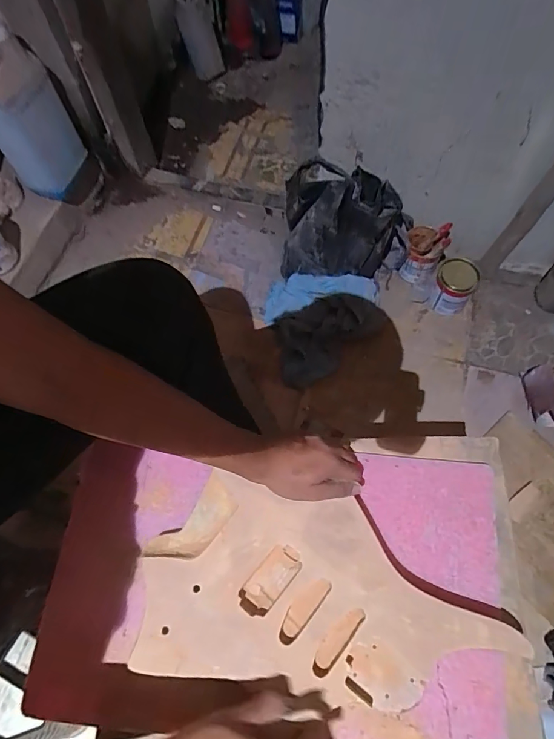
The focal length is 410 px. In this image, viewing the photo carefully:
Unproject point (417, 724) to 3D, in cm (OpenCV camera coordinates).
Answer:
(15.8, 39.8, 40.0)

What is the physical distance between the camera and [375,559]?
44.4cm

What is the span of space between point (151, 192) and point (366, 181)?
0.72 meters

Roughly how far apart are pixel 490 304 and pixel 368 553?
0.91 m

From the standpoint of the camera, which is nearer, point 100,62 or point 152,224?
point 100,62

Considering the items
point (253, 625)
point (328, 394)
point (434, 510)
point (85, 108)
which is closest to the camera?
point (253, 625)

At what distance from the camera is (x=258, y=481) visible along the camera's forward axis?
46.1 cm

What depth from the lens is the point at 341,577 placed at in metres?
0.44

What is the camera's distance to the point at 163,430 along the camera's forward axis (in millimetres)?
384

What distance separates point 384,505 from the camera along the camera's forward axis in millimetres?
509

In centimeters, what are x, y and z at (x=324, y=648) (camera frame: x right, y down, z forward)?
(5.4, 31.3, 41.9)

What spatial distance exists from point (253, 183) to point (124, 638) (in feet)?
4.35

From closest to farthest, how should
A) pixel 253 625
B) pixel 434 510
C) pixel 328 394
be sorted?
1. pixel 253 625
2. pixel 434 510
3. pixel 328 394

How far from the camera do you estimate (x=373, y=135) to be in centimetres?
101.9

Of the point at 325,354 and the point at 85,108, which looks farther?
the point at 85,108

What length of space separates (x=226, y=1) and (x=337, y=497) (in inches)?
68.14

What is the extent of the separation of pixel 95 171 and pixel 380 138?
0.83 m

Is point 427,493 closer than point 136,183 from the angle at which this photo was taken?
Yes

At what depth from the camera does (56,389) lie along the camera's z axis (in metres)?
0.33

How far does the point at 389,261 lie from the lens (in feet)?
4.20

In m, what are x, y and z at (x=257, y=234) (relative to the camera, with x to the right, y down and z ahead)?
(-0.048, -0.395, 1.315)

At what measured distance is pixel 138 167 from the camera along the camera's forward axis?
4.140ft

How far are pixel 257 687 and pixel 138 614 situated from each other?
6.49 inches
